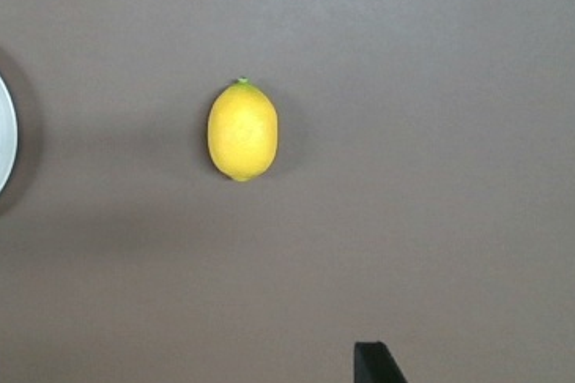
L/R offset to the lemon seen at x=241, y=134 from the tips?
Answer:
36 mm right
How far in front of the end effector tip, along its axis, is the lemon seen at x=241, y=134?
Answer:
roughly 367 mm
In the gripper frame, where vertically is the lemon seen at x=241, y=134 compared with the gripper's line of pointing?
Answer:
13 mm up
